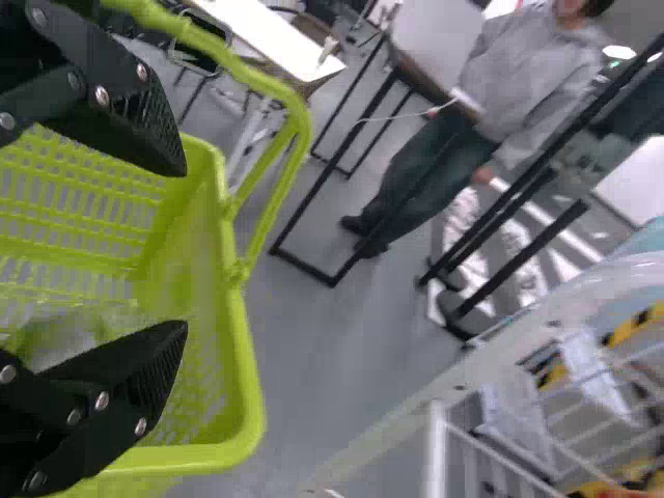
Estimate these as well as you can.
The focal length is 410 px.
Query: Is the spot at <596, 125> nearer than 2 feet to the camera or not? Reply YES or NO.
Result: NO.
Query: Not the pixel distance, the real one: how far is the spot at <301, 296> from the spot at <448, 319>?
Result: 2.3 feet.
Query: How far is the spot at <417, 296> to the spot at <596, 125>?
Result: 3.1 feet.
